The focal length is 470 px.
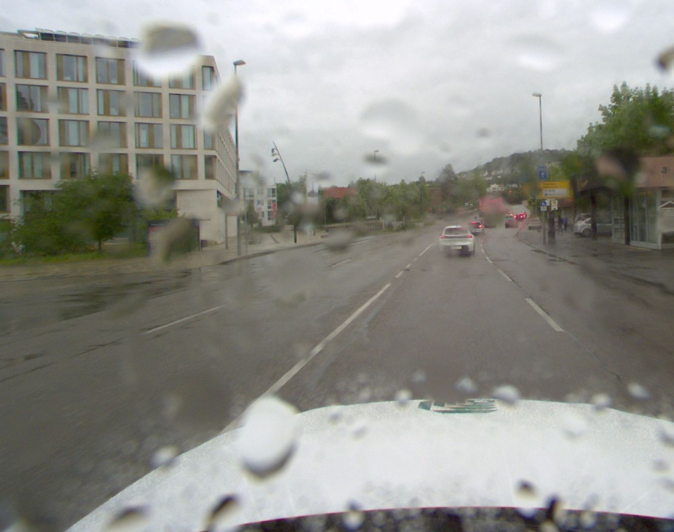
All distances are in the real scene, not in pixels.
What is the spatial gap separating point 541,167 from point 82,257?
98.8ft

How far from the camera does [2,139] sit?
177 ft

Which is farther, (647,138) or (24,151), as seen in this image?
(24,151)

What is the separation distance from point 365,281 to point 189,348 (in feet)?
22.7

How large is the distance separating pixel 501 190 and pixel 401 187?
35.4m

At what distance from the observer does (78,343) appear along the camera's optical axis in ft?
26.9

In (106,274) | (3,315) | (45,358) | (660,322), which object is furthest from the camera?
(106,274)

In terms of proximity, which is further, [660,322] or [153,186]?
[153,186]

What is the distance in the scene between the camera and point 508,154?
29.6 metres

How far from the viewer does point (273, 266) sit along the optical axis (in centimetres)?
2148

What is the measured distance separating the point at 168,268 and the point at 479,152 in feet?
64.4

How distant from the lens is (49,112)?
5382 centimetres

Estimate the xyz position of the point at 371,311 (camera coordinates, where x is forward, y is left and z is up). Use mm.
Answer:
(8543, -699, -782)

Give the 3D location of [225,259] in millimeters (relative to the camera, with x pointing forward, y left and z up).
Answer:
(25768, 5184, 431)

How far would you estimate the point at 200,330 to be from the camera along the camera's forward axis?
816 cm

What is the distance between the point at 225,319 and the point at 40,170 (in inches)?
2092

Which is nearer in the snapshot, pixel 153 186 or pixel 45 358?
pixel 45 358

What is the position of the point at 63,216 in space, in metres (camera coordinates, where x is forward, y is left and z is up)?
(34.18, 16.20, 3.30)

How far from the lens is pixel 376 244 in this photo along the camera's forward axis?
3595 cm

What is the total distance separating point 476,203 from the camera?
30764mm

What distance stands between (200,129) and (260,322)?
168 feet

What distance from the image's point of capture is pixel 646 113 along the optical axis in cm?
2851

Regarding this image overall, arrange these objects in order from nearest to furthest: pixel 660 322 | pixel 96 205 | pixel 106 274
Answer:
pixel 660 322 < pixel 106 274 < pixel 96 205
